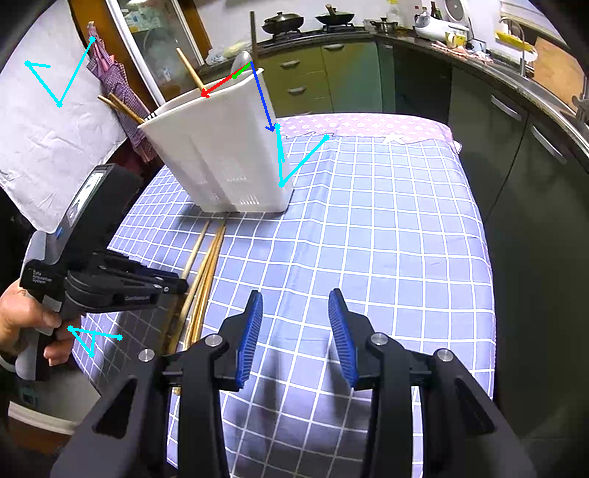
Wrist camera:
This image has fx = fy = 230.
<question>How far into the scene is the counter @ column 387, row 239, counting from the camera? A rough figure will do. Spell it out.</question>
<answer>two hundred eighteen millimetres</answer>
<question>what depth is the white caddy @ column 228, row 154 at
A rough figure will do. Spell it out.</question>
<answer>two hundred six millimetres</answer>
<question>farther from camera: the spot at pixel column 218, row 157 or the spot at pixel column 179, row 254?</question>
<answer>the spot at pixel column 179, row 254</answer>
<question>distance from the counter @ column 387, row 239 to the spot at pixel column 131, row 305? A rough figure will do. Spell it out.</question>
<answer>two hundred forty-two millimetres</answer>
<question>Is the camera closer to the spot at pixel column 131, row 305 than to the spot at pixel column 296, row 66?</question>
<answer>yes</answer>
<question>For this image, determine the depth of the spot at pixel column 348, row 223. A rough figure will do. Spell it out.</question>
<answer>two hundred forty-one millimetres</answer>
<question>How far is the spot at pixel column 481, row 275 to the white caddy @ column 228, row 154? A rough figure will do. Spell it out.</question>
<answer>two hundred eighty millimetres</answer>
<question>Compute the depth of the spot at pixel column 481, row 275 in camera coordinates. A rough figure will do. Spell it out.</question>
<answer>one hundred sixty-five millimetres</answer>
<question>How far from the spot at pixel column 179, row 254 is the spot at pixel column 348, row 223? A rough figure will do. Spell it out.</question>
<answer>two hundred nineteen millimetres</answer>
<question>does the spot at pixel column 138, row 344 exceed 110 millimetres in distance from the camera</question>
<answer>yes</answer>
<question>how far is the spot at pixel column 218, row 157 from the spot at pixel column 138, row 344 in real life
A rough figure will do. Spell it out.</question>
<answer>two hundred forty-three millimetres</answer>
